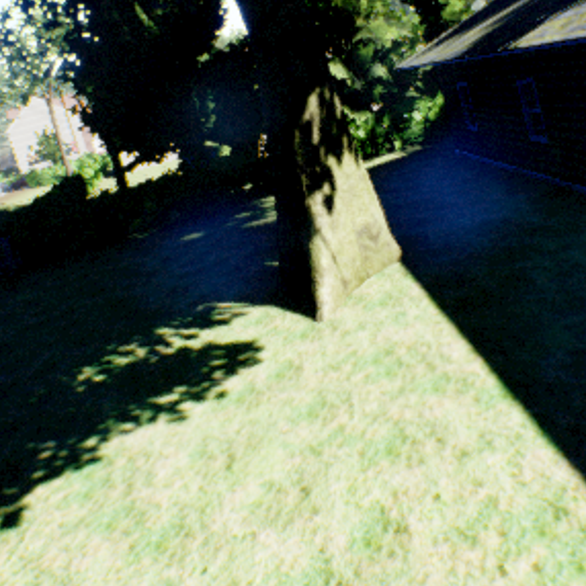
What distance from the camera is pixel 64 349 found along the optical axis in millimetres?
14500

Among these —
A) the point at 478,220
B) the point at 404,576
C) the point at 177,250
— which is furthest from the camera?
the point at 177,250

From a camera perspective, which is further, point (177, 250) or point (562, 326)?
point (177, 250)

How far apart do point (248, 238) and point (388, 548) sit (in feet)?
46.0

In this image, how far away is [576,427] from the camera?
6.95m

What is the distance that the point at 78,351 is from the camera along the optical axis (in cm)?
1408

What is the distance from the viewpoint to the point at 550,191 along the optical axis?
15.1 meters

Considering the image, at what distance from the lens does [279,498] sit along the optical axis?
7.41 meters

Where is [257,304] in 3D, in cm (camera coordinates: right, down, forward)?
(-70, 11, 1360)

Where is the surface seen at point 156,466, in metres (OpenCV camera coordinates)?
(-1.65, 2.01, 8.81)

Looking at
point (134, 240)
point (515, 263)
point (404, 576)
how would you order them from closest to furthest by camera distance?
point (404, 576), point (515, 263), point (134, 240)

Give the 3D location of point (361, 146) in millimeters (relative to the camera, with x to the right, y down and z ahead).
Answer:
(3034, -6500, 27951)

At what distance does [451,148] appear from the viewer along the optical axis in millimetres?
24578

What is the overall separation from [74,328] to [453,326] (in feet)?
30.8

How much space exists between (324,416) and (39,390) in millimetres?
6300

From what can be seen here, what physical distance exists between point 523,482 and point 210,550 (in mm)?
3040

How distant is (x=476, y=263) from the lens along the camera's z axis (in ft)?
39.7

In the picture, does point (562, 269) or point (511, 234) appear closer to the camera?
point (562, 269)

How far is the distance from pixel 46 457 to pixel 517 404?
6.43m

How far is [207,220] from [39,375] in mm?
12102

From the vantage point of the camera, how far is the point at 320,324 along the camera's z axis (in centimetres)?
1156

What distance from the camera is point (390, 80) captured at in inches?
1102

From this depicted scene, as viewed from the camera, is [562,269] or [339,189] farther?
[339,189]
